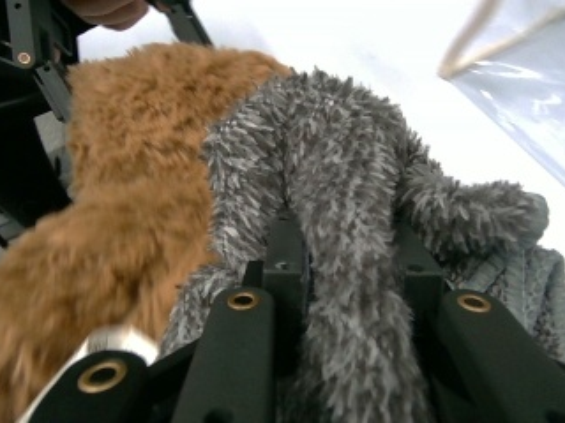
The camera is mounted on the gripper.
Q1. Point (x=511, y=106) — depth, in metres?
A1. 0.258m

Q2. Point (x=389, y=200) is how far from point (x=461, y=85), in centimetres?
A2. 23.7cm

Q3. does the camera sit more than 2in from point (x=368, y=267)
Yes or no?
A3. yes

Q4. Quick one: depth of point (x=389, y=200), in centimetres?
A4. 8.8cm

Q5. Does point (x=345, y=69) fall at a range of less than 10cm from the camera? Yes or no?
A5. no

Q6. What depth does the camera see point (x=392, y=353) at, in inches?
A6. 2.5in

